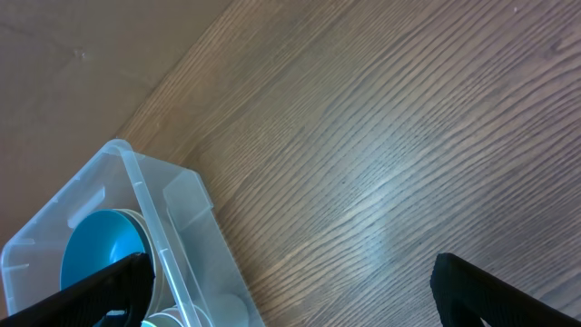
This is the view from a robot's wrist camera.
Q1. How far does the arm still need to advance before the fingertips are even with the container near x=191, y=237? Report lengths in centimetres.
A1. 27.7

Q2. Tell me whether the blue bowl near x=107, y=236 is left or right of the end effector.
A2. left

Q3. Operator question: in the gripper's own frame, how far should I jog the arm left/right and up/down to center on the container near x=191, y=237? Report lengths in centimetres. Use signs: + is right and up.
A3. [-14.5, -21.1]

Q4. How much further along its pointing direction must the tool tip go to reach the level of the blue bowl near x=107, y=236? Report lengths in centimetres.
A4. 27.3

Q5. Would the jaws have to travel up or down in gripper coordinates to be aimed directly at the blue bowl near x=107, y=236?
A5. down

